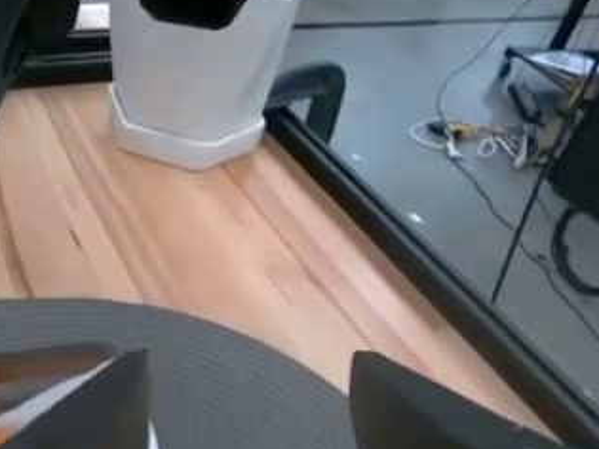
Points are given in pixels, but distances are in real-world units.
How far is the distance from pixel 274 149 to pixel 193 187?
0.097 m

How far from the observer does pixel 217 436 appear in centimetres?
29.7

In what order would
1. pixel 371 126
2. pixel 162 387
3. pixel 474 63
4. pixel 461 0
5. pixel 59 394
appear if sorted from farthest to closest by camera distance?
1. pixel 461 0
2. pixel 474 63
3. pixel 371 126
4. pixel 162 387
5. pixel 59 394

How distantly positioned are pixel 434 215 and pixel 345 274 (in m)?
1.741

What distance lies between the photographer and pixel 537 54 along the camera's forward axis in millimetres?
3161

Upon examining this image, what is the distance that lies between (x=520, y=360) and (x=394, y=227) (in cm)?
12.4

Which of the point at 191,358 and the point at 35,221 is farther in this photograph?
the point at 35,221

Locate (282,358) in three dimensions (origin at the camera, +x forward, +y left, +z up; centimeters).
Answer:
(34.8, 1.1, -7.6)

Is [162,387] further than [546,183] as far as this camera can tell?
No

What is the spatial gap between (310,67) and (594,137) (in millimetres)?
1910

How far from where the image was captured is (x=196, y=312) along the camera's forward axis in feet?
1.179

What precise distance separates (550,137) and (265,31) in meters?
2.451

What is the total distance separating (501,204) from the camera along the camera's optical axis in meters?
2.267

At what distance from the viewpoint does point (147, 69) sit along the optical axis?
0.436 metres

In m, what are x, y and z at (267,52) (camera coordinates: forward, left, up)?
(0.444, 0.025, 0.120)

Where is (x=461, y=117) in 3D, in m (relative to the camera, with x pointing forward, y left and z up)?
(2.776, -0.660, 0.444)

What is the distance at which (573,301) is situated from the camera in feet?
6.118

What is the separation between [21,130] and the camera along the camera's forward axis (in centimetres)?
46.5

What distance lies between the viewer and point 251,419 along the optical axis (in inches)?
12.19

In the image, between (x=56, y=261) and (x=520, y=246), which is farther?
(x=520, y=246)

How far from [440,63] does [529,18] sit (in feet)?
3.440

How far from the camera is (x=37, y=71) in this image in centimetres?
51.9

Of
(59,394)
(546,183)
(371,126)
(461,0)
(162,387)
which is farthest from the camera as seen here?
(461,0)
